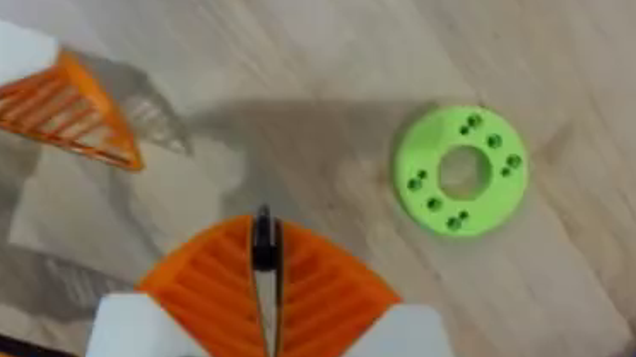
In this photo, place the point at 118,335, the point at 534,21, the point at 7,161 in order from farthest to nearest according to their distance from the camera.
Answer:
the point at 534,21 → the point at 7,161 → the point at 118,335

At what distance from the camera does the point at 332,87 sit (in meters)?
0.430

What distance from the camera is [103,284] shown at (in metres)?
0.422

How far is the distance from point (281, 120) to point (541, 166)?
0.186m

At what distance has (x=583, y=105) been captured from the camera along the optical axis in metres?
0.456

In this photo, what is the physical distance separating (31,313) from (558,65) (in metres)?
0.403

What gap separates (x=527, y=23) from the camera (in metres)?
0.445

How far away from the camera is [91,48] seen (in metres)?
0.405

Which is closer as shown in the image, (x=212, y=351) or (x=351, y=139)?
(x=212, y=351)

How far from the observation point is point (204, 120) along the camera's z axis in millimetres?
420

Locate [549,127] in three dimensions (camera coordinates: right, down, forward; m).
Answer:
(0.160, -0.035, 0.455)

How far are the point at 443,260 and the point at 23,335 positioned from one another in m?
0.302

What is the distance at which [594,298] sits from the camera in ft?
1.551

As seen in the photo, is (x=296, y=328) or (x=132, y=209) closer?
(x=296, y=328)

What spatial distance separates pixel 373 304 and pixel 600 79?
358 mm

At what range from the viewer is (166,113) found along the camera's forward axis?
0.416 m

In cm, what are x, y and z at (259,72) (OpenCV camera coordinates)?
(-4.0, -7.1, 42.3)

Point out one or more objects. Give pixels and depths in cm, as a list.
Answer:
- small dark screw (264, 236): 18.5 cm
